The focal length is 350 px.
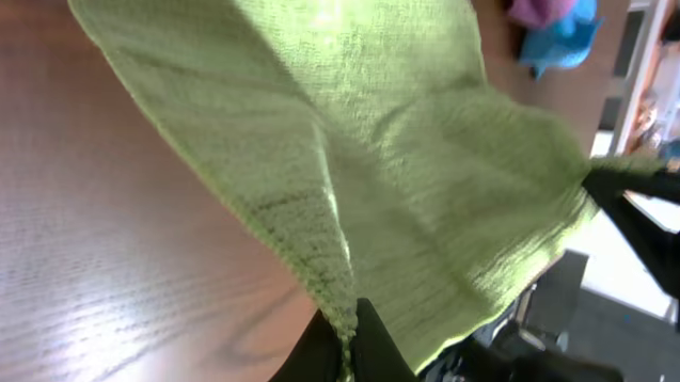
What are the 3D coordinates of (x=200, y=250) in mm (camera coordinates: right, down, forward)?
(-94, 40, 233)

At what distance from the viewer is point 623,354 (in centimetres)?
268.7

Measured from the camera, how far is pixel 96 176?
7.18 inches

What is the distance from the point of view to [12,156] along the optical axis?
0.159m

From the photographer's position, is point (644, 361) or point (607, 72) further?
point (644, 361)

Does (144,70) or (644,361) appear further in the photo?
(644,361)

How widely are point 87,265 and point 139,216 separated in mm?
36

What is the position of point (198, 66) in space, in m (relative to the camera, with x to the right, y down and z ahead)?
(-0.077, -0.068, 0.189)

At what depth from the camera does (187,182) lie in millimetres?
215

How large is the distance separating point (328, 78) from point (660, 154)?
121.7 cm

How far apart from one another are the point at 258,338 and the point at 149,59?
223mm

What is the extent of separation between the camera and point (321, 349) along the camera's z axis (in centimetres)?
6.5

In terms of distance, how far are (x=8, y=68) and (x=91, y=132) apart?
3.9 centimetres

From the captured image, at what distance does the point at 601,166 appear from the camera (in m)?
0.203

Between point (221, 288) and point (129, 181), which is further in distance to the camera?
point (221, 288)

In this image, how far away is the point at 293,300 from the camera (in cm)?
30.3

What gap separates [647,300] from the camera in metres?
2.744
